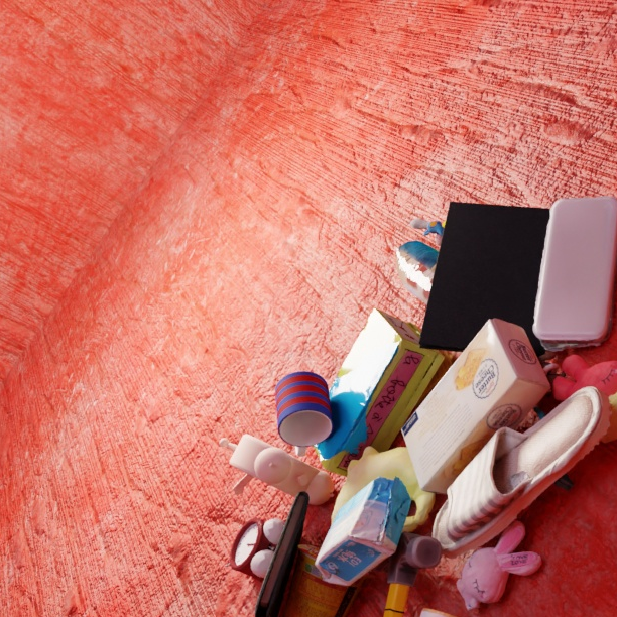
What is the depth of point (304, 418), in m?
1.256
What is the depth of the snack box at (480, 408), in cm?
112.4
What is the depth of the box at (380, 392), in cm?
130.2
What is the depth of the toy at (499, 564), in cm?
102.2
